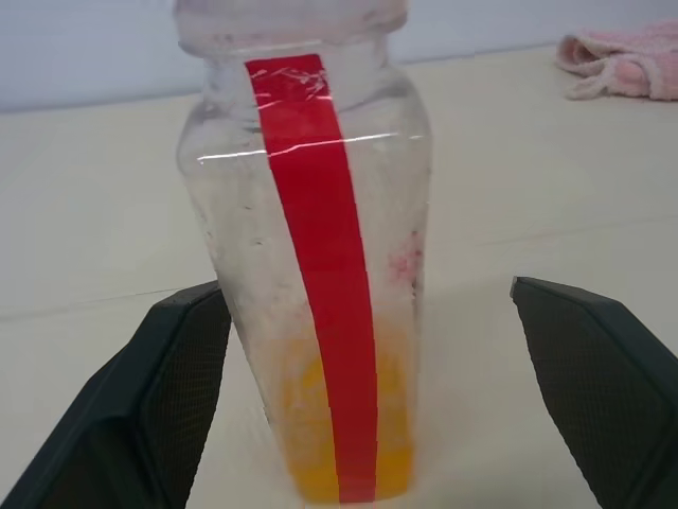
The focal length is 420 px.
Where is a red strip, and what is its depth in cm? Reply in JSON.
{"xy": [300, 124], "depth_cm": 6.5}
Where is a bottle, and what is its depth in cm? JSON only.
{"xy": [304, 153], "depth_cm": 6.5}
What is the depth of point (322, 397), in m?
0.093
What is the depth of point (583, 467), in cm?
7.5
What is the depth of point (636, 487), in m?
0.062
